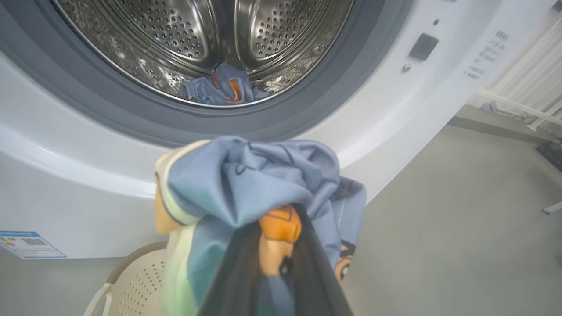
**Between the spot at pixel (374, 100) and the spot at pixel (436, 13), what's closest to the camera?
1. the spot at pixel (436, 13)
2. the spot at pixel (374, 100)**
1.

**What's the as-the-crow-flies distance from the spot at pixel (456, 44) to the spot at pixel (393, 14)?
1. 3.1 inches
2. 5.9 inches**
1.

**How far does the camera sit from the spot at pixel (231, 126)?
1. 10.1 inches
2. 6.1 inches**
1.

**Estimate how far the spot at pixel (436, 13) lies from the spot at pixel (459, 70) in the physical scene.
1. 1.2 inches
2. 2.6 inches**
2.

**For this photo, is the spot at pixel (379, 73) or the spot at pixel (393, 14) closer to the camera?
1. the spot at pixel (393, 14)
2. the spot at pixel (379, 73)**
1.

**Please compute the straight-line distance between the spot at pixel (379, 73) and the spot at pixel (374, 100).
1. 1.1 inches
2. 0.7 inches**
1.

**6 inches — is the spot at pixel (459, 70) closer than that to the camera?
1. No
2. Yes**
1.

